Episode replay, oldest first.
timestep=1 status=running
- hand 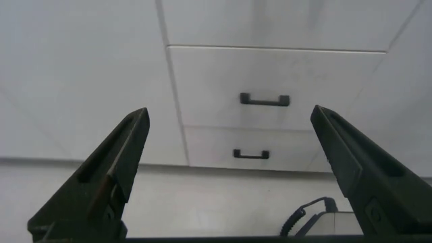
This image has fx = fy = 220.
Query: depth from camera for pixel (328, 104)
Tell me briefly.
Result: Around 0.467 m.
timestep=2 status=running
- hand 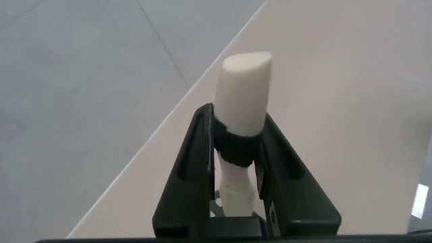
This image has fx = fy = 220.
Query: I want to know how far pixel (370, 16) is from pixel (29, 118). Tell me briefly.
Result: Estimated: 1.034 m.
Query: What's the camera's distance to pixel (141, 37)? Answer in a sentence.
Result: It's 0.562 m away.
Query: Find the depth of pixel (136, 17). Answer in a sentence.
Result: It's about 0.536 m away.
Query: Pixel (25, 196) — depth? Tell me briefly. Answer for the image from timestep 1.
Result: Around 0.754 m.
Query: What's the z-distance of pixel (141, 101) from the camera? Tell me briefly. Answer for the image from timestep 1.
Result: Somewhere near 0.468 m.
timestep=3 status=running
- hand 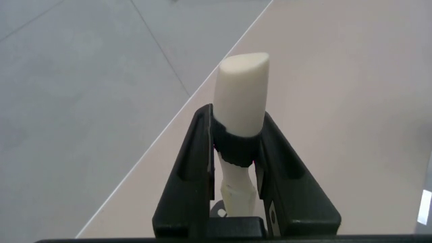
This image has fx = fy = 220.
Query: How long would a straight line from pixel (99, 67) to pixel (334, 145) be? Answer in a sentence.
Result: The distance is about 0.570 m.
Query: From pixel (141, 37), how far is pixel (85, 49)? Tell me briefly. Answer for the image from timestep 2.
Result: Looks like 0.144 m.
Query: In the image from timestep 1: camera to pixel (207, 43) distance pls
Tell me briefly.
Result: Looks like 0.360 m.
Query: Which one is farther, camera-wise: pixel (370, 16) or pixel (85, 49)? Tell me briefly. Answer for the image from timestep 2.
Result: Pixel (370, 16), I'd say.
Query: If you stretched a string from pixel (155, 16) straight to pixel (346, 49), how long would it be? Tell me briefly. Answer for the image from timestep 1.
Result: Around 0.318 m.
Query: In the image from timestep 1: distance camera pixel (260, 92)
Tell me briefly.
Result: Estimated at 0.443 m.
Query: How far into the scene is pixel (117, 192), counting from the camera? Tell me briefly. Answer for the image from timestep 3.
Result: 0.615 m or so.
